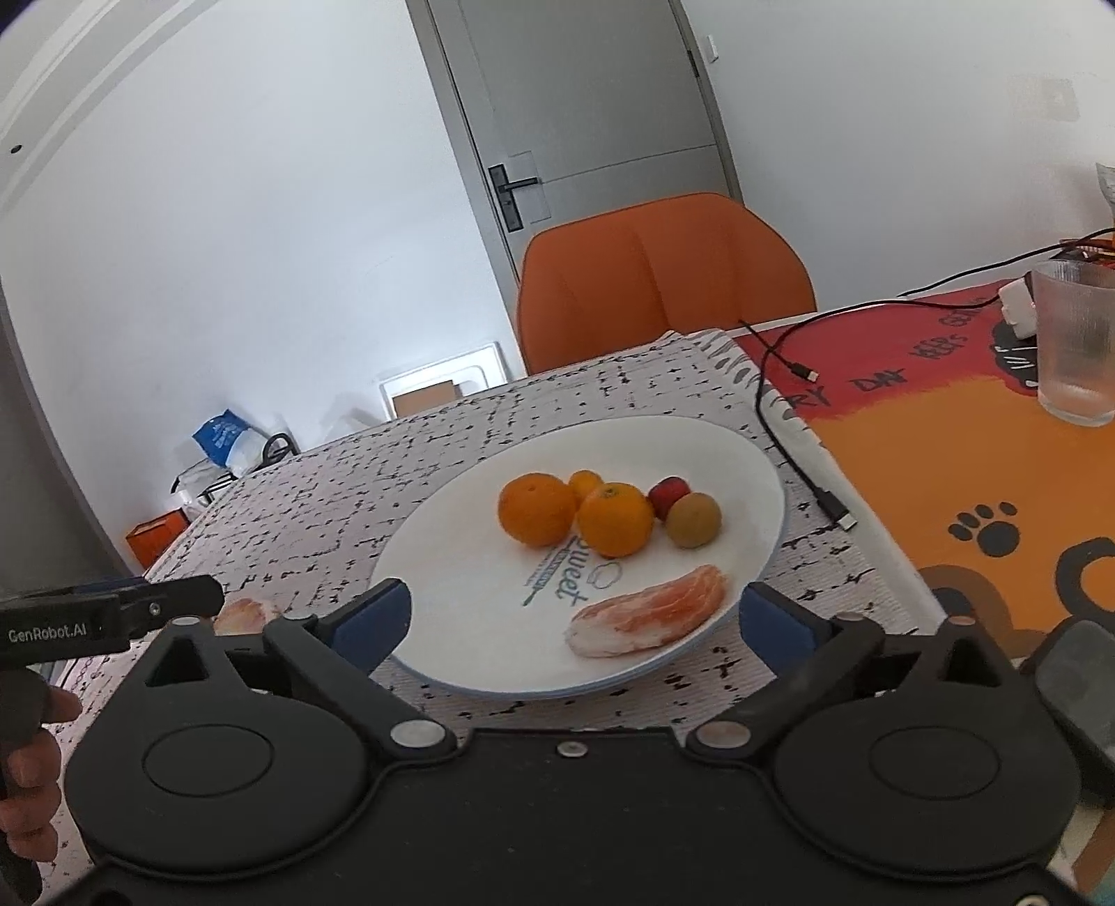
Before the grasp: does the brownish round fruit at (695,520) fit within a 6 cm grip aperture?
yes
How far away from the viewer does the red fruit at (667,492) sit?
26.0 cm
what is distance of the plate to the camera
25.5 cm
